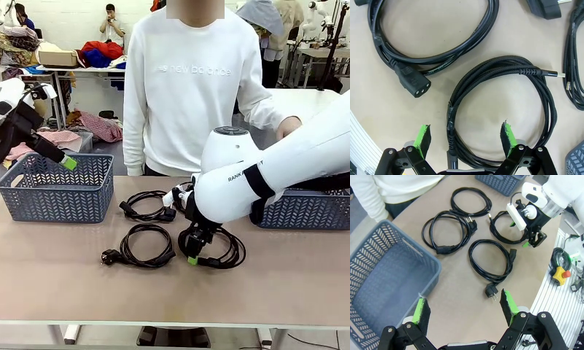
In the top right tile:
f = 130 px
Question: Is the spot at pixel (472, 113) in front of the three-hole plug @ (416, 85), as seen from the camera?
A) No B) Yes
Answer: A

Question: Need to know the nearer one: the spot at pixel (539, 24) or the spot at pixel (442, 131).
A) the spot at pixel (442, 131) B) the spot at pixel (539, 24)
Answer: B

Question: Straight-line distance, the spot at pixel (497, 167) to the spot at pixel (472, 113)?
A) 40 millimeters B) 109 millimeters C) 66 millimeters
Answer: B

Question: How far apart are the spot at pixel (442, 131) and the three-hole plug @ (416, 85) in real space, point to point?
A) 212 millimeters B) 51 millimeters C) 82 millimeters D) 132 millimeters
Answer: C

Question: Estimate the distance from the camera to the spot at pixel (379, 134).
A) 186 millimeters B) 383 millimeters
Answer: A

